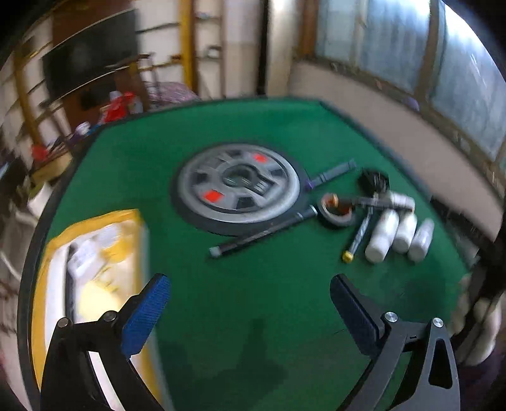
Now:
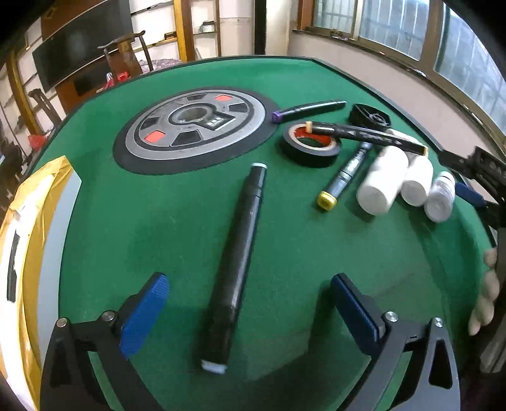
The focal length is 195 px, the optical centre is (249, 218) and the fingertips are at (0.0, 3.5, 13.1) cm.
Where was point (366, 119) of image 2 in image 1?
[371, 185]
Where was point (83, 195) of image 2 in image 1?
[156, 248]
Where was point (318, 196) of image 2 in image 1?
[343, 254]
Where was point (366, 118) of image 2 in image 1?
[372, 185]
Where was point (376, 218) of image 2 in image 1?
[376, 264]
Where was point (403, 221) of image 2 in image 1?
[393, 263]
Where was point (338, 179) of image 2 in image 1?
[355, 241]
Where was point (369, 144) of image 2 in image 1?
[374, 209]
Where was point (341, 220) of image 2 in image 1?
[355, 267]
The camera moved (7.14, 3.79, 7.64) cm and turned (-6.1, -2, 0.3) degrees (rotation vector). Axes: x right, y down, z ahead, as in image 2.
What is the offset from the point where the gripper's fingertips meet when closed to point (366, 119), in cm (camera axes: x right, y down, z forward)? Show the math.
In image 1: (371, 185)
Lens distortion: too large to triangulate
Estimated depth ≈ 19.3 cm
Right of the camera ≈ 15.1 cm
Down from the camera ≈ -12.8 cm
From the fingertips = (right, down, depth) − fingertips = (15.1, -12.8, 19.3) − (0.0, 3.5, 13.1) = (15.1, -16.3, 6.2) cm
Would the fingertips close on that exact spot? no
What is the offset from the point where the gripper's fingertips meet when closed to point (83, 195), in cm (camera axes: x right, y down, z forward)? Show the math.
In image 1: (156, 248)
Lens distortion: too large to triangulate
Estimated depth ≈ 15.6 cm
Right of the camera ≈ -18.5 cm
Down from the camera ≈ -2.5 cm
From the fingertips = (right, down, depth) − fingertips = (-18.5, -2.5, 15.6) − (0.0, 3.5, 13.1) = (-18.5, -6.0, 2.5) cm
Would the fingertips close on that exact spot? no
